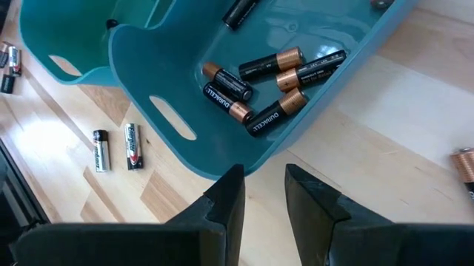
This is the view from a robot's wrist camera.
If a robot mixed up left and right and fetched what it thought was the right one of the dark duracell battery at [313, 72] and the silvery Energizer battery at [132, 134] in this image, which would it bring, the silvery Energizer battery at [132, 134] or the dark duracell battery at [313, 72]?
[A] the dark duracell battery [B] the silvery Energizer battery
B
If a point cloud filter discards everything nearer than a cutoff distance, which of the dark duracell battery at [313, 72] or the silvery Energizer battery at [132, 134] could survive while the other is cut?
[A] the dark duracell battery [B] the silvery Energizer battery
B
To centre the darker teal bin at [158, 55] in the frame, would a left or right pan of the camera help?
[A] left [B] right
A
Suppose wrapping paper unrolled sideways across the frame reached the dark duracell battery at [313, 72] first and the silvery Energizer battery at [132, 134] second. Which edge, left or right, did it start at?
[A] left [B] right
B
